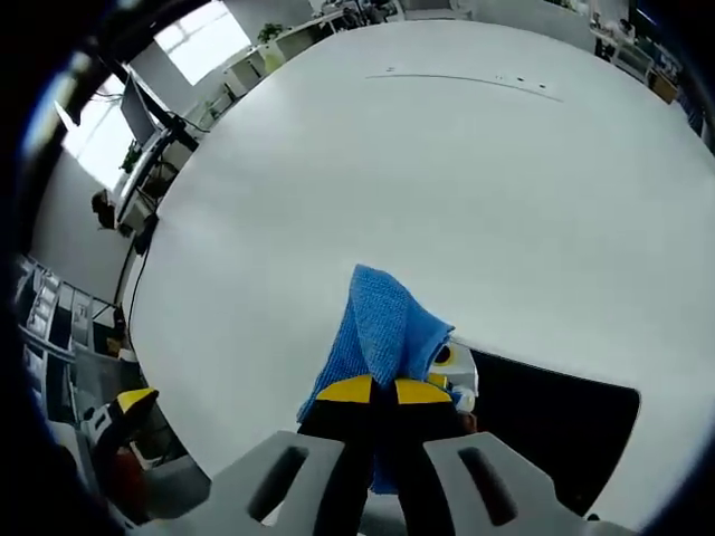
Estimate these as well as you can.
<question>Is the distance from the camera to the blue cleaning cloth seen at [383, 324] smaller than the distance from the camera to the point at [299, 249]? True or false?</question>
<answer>true</answer>
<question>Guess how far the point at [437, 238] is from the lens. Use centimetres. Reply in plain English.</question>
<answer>From where the picture was taken, the point at [437, 238] is about 15.8 cm away.</answer>
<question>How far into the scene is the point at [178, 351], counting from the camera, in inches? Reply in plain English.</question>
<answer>From the viewpoint of this photo, the point at [178, 351] is 7.8 in away.</answer>
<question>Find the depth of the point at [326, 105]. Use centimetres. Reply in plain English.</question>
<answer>The point at [326, 105] has a depth from the camera of 27.8 cm.</answer>
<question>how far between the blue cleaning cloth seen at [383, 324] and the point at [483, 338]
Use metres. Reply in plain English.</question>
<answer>The segment joining the blue cleaning cloth seen at [383, 324] and the point at [483, 338] has a length of 0.064 m.</answer>
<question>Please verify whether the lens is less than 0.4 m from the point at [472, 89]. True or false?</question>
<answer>true</answer>
